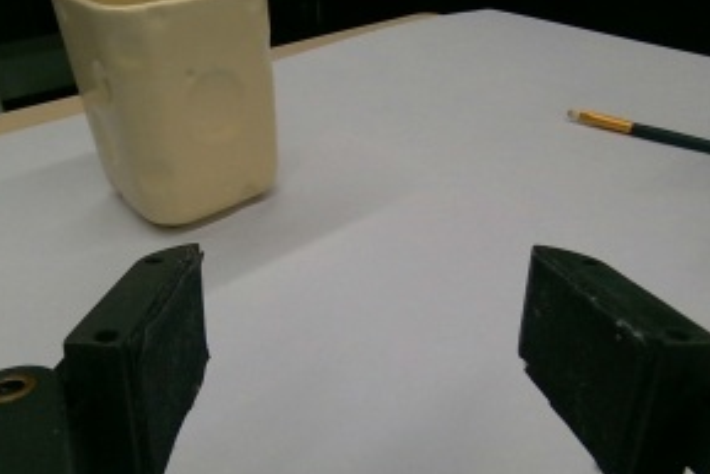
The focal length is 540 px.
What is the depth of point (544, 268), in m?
0.099
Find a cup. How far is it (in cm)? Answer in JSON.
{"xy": [165, 42], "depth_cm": 22.1}
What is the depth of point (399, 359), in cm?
21.1
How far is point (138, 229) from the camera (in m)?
0.284
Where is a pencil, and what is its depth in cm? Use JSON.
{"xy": [588, 116], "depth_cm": 37.7}
